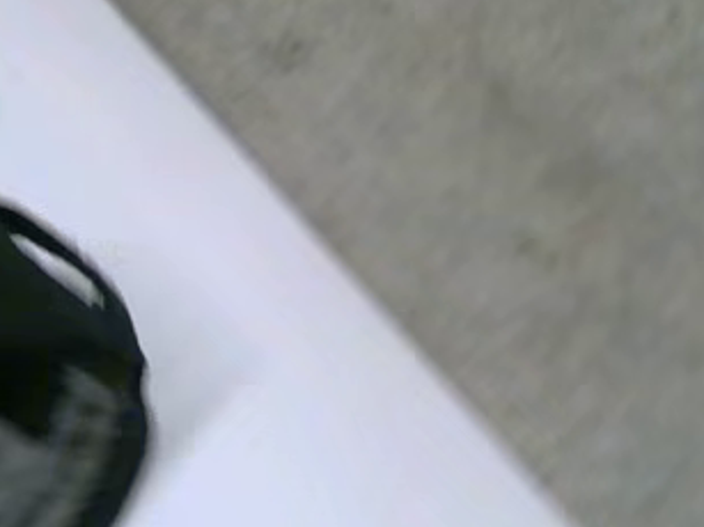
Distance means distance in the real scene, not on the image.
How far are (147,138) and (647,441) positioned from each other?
0.378m

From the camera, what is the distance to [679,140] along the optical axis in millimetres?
563

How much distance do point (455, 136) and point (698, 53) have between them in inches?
5.94

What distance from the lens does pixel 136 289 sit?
0.414 m

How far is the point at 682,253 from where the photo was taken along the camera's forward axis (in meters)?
0.582

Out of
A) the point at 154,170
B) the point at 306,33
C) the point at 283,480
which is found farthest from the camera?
the point at 306,33

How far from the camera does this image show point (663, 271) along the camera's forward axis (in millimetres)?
588

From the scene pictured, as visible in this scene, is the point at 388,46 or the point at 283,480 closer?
the point at 283,480

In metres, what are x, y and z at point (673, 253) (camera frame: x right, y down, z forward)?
(0.198, -0.007, 0.584)

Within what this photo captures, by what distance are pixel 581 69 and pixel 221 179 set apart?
233mm

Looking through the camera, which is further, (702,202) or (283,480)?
(702,202)

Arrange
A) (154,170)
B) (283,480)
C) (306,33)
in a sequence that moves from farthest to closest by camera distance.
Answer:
(306,33)
(154,170)
(283,480)

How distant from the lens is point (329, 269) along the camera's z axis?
61.3cm

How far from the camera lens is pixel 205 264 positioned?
480 millimetres

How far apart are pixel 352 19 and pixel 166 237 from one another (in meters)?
0.214

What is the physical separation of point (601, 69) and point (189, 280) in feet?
0.940

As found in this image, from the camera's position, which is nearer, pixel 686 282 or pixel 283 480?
pixel 283 480

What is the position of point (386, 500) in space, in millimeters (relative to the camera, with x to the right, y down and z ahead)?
(16, 120, 473)

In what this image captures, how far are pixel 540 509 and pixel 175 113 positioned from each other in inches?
14.00

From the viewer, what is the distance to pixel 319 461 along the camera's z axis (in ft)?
1.459

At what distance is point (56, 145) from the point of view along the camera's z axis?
1.436 feet

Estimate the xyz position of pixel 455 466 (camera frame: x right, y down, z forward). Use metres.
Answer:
(0.060, 0.121, 0.562)

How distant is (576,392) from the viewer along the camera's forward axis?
0.624 m
